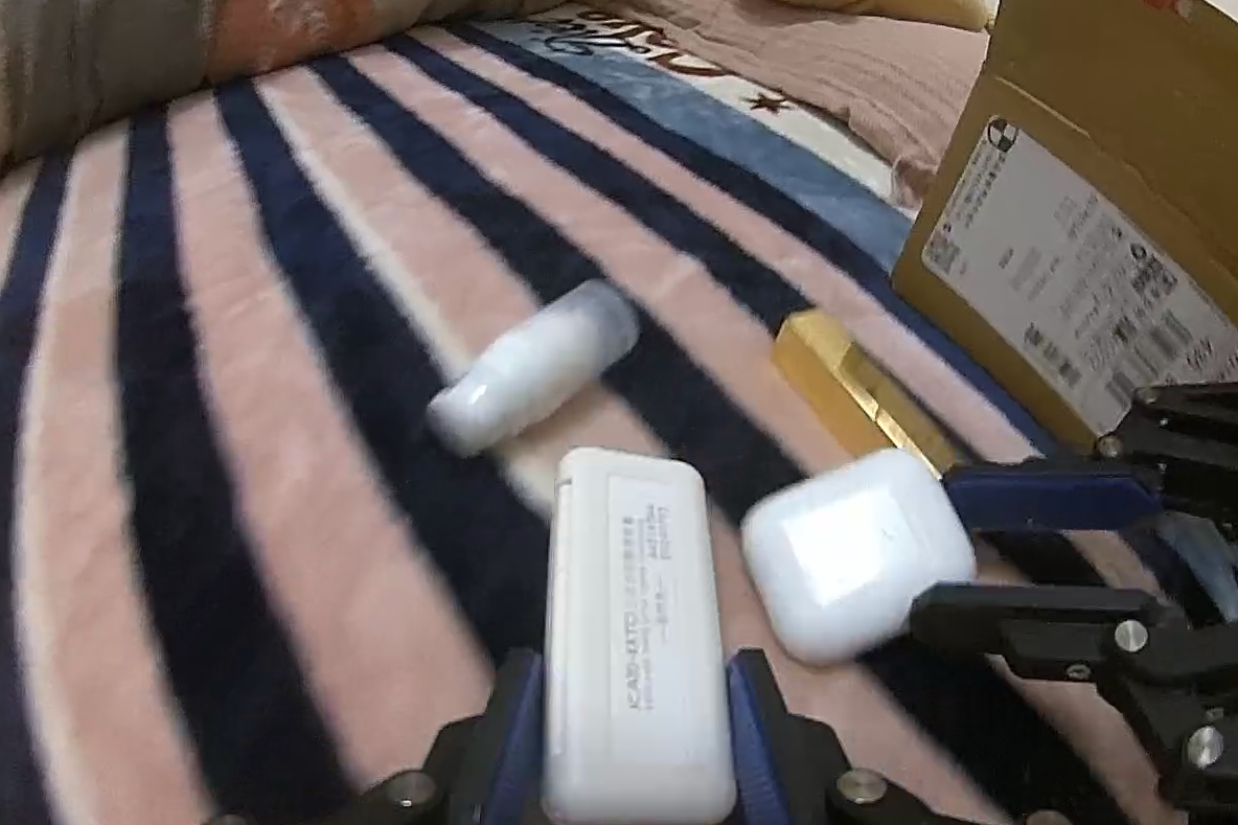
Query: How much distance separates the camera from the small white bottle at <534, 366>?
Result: 157 mm
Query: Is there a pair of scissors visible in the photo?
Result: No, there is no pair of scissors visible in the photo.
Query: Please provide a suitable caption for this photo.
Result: Black robotic grippers handle white objects above a pink and navy striped blanket, with a gold-coloured bar and a cardboard box nearby.
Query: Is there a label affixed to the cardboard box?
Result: Yes, a white printed label is affixed to the cardboard box.
